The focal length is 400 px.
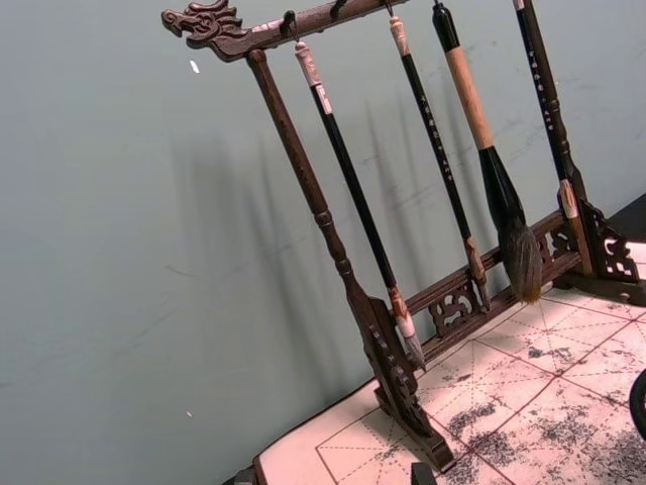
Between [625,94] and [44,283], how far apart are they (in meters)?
0.893

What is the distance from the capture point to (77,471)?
44.8cm

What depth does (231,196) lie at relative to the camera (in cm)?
47.5

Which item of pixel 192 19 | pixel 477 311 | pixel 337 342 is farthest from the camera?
pixel 337 342

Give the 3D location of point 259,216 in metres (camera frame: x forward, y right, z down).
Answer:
(0.489, -0.079, -0.024)

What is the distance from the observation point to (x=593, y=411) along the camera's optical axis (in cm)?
36.5

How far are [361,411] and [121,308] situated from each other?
0.308m

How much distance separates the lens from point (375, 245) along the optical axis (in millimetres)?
383

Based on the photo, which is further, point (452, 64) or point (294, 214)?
point (294, 214)

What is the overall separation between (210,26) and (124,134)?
181 mm

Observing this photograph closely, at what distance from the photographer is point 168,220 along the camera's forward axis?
1.490 ft

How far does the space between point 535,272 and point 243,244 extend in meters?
0.330

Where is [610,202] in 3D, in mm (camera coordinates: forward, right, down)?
(687, 498, -59)

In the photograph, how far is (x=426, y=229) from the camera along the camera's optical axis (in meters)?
0.566

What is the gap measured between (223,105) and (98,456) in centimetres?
43.0

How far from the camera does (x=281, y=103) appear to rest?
12.76 inches

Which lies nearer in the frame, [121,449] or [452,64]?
[452,64]

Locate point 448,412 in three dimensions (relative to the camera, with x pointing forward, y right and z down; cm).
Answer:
(42.7, 13.4, 19.0)

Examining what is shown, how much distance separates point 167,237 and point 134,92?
0.533 ft

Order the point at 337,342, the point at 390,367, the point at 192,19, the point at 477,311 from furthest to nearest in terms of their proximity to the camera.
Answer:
the point at 337,342, the point at 477,311, the point at 390,367, the point at 192,19

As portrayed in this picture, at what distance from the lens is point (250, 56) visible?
31.7 cm

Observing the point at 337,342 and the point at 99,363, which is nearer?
the point at 99,363

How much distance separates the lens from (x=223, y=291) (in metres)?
0.484
